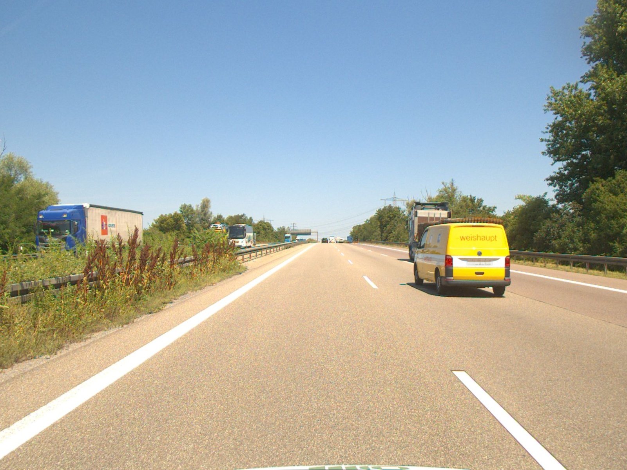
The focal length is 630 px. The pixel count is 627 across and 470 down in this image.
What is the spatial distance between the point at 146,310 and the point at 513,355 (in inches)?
294

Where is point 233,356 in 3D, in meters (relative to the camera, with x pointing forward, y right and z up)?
(8.06, -1.01, -1.46)

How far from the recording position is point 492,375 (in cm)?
705

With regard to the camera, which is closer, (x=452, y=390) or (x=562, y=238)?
(x=452, y=390)

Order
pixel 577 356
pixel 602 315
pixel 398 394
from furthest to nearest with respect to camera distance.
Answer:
pixel 602 315 → pixel 577 356 → pixel 398 394

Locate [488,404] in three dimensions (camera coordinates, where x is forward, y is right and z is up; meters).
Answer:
(5.81, 1.61, -1.49)

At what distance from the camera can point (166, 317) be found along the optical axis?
11.8 m

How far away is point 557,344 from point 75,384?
663 cm

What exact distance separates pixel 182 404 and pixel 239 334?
403 centimetres

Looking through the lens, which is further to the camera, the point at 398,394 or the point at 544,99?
the point at 544,99

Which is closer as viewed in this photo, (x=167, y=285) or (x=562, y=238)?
(x=167, y=285)

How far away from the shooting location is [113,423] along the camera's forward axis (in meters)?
5.10

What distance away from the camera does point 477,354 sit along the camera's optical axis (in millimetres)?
8323

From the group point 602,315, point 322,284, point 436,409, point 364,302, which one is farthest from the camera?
point 322,284

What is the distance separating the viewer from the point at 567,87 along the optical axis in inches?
1780

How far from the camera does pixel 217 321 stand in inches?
446

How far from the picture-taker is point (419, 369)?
7310 millimetres

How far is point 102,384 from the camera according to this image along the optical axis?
6.52m

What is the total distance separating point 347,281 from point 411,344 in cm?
1230

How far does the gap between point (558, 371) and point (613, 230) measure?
2874 centimetres

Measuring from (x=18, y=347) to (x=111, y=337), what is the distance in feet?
5.37

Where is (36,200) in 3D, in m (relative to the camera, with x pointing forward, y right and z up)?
(55.82, -24.21, 2.85)

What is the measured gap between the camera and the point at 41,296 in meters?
9.94
